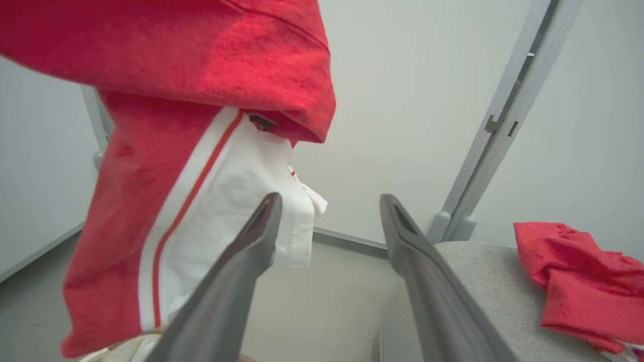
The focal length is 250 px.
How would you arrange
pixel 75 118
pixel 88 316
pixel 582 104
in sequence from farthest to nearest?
pixel 75 118, pixel 582 104, pixel 88 316

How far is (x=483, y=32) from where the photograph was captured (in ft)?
1.578

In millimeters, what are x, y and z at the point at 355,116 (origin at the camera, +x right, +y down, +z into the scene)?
(81, -210, 613)

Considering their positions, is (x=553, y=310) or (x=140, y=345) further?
(x=140, y=345)

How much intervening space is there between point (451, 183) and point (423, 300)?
665 millimetres

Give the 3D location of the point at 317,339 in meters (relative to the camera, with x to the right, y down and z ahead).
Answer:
(-0.016, 0.344, 0.594)

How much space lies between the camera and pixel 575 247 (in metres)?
0.272

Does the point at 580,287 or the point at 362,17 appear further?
the point at 362,17

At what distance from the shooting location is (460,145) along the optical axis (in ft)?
1.954

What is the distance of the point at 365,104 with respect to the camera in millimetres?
595

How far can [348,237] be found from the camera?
80.1cm

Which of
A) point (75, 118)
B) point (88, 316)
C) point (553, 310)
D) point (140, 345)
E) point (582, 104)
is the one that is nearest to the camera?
point (88, 316)

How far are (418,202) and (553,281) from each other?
1.414 ft

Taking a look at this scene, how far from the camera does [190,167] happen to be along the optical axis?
11.6 cm

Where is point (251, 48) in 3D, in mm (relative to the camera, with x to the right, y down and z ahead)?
(-31, -64, 102)

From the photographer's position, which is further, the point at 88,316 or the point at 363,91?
the point at 363,91

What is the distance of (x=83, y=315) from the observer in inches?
5.09

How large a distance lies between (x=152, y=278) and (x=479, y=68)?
25.96 inches

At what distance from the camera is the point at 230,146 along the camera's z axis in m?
0.120

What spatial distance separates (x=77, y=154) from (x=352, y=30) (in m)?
0.758

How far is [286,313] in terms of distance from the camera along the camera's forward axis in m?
0.641

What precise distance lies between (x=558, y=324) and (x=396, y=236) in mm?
291

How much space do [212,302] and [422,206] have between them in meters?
0.703
